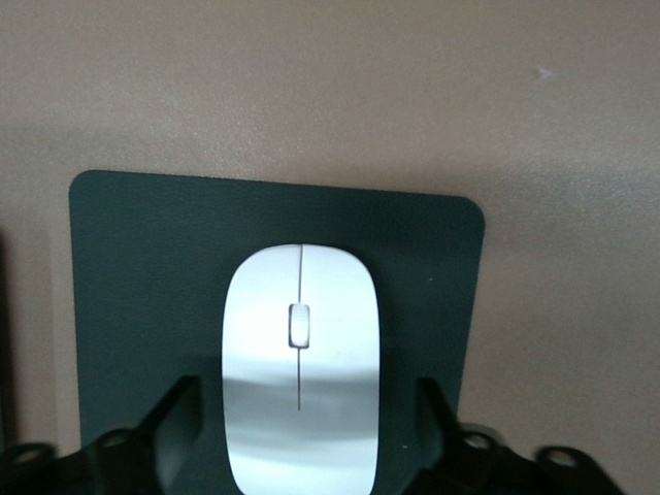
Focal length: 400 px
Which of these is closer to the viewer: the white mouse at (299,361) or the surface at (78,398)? white mouse at (299,361)
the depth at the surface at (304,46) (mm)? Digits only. 145
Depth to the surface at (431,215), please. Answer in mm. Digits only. 154
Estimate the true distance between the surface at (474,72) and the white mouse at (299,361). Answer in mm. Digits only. 123
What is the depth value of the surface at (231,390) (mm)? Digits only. 146
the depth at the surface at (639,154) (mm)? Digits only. 148
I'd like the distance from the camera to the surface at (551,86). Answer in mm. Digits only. 145
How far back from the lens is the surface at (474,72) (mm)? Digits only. 145
